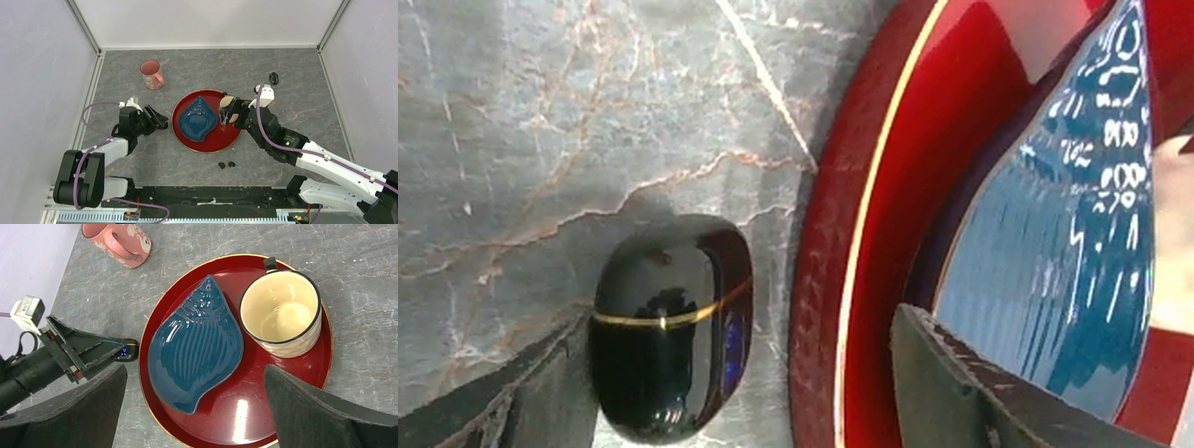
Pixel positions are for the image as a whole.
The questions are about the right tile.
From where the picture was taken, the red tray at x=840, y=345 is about 7.0 inches away.
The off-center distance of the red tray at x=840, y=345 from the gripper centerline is 0.9 inches right.
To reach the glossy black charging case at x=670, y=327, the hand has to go left.
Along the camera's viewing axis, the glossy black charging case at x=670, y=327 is 5.2 inches out.
